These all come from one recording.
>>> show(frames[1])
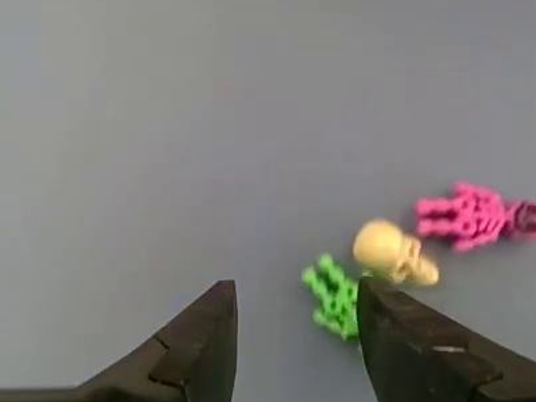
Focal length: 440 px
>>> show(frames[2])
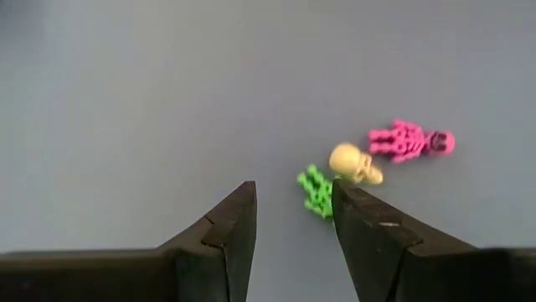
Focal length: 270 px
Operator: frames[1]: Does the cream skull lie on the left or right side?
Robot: Right.
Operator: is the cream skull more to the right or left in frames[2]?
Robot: Right.
